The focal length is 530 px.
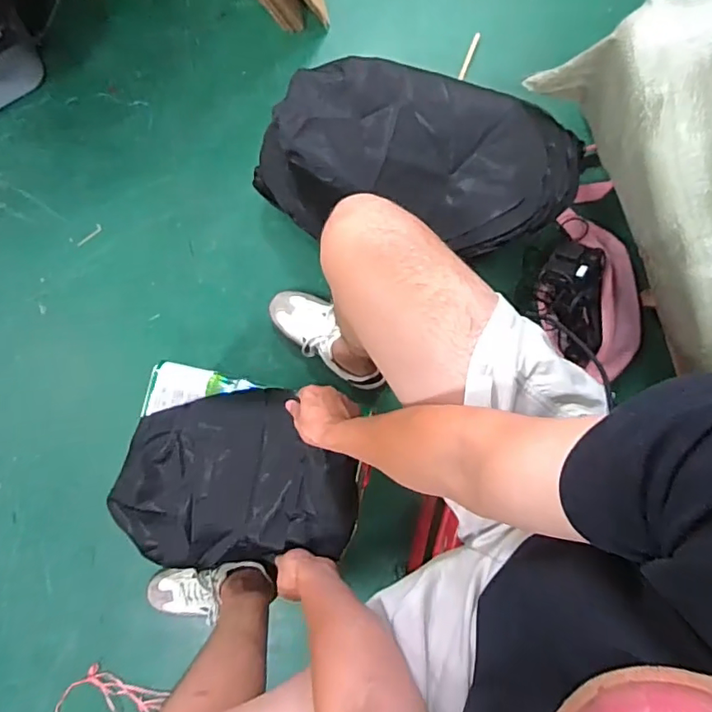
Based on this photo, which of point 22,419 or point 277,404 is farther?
point 22,419

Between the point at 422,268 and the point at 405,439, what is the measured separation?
0.166m

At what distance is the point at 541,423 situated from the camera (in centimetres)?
38.1

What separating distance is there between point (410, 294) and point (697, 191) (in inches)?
15.63

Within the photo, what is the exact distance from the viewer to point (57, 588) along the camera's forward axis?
3.399 feet

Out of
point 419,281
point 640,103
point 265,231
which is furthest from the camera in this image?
point 265,231

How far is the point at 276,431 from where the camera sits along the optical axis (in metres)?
0.780

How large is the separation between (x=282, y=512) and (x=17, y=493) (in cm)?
64.0

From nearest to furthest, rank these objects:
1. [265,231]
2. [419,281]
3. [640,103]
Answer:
[419,281] → [640,103] → [265,231]

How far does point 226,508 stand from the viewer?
2.586 ft

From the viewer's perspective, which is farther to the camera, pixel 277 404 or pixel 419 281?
pixel 277 404

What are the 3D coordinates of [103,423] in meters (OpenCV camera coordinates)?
(-0.508, 0.137, 1.073)

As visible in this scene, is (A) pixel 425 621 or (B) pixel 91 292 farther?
(B) pixel 91 292

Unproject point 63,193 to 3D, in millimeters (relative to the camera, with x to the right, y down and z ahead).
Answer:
(-615, -341, 1120)

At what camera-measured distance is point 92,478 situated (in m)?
1.063

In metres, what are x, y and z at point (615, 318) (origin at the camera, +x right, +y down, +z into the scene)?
(0.458, -0.066, 0.944)

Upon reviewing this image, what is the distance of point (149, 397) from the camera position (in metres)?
0.832

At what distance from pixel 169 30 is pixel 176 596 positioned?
1.131 meters

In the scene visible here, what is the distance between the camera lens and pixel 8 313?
1098mm

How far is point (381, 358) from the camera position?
1.862ft

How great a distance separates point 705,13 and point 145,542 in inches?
39.55

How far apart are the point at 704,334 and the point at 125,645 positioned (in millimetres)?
1115

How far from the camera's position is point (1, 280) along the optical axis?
1112 mm
